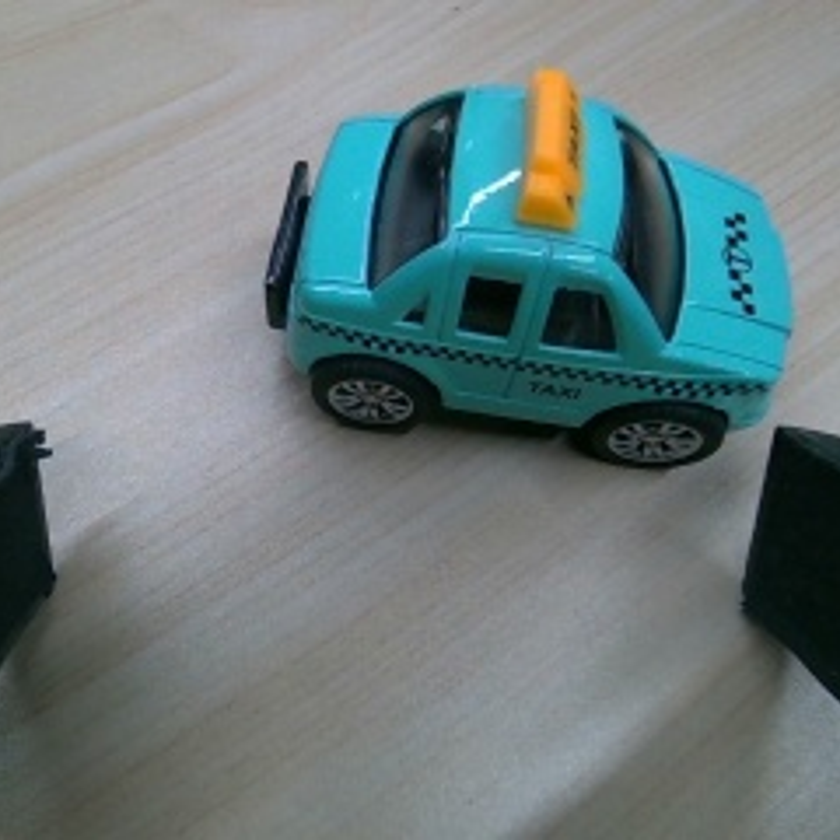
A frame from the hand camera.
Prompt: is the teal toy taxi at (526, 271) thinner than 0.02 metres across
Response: no

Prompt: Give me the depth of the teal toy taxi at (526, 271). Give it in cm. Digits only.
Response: 8.6

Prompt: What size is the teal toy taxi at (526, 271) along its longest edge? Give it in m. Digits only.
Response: 0.067

